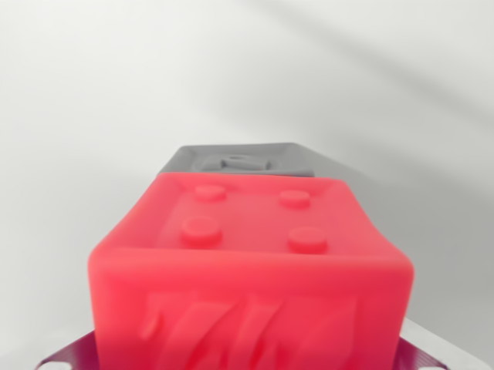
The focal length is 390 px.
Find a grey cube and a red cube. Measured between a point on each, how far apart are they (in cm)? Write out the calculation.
Grey cube: at (250, 160), depth: about 14.9 cm
Red cube: at (250, 270), depth: about 6.7 cm
Offset in the image plane: about 2.4 cm
Depth offset = 14.9 - 6.7 = 8.2 cm
Distance = sqrt(offset in the image plane^2 + depth offset^2) = sqrt(2.4^2 + 8.2^2) = 8.5 cm
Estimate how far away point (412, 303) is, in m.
0.203
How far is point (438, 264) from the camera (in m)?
0.197
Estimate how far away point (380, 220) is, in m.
0.190
